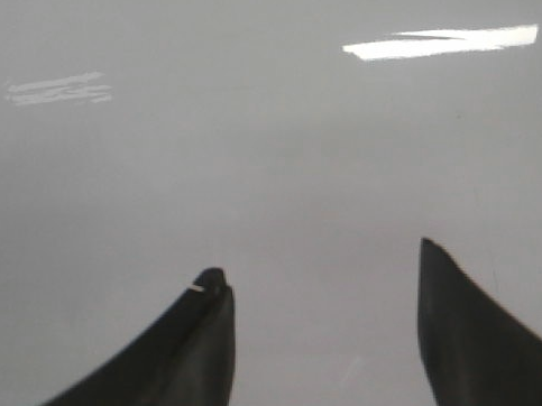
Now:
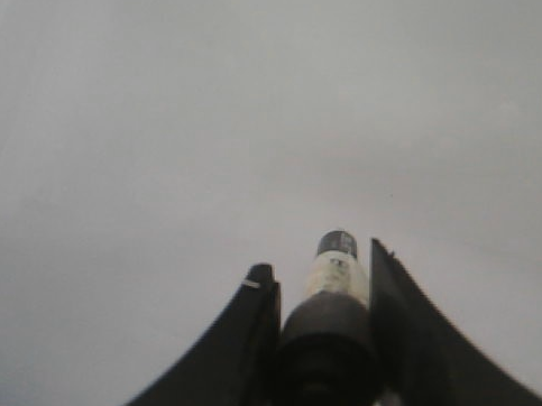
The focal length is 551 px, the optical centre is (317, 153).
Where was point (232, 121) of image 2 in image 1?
[42, 47]
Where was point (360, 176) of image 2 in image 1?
[148, 61]
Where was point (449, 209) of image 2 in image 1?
[211, 65]
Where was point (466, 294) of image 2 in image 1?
[235, 121]
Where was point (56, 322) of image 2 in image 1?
out of view
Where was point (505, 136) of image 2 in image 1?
[234, 6]
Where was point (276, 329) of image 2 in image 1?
on the gripper
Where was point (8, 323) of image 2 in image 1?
out of view
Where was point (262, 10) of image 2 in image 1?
out of view
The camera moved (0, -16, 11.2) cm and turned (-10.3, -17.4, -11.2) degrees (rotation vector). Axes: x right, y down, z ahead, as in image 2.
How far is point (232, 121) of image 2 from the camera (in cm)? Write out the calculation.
Match in image 1: (42, 47)
Lens distortion: small
Corrected for the turn = (42, 47) rotated by (10.3, 17.4, 11.2) degrees = (252, -80)
Parallax in y = -80 − 121 = -201 px
Pixels from centre = -80 − 153 = -233 px
Depth = (focal length × move down − pixels from centre × move ahead) ÷ parallax = (551 × (-16) − (-233) × 11.2) ÷ (-201) = (-8816 − (-2609.6)) ÷ (-201) = -6206.4 ÷ (-201) = 30.9 cm
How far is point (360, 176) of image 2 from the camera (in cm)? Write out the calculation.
Match in image 1: (148, 61)
Lens distortion: small
Corrected for the turn = (148, 61) rotated by (10.3, 17.4, 11.2) degrees = (347, -55)
Parallax in y = -55 − 176 = -231 px
Pixels from centre = -55 − 153 = -208 px
Depth = (focal length × move down − pixels from centre × move ahead) ÷ parallax = (551 × (-16) − (-208) × 11.2) ÷ (-231) = (-8816 − (-2329.6)) ÷ (-231) = -6486.4 ÷ (-231) = 28.1 cm
